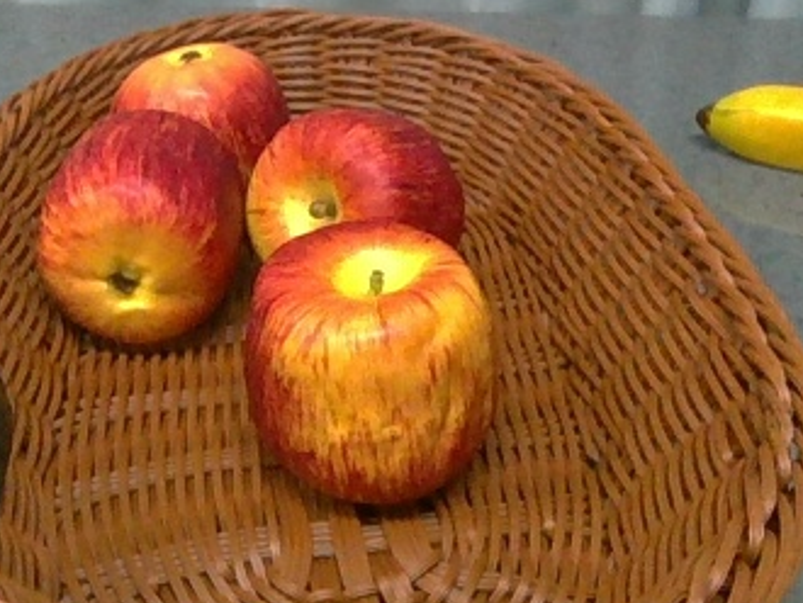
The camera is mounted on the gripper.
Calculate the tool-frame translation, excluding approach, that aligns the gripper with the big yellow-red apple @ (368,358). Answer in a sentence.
To line the gripper up with the big yellow-red apple @ (368,358) in its own frame, it should move 5 mm right and 86 mm down.

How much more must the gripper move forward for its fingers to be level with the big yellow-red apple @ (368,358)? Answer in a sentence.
Along where the gripper points, the separation between its tips and the big yellow-red apple @ (368,358) is 106 mm.

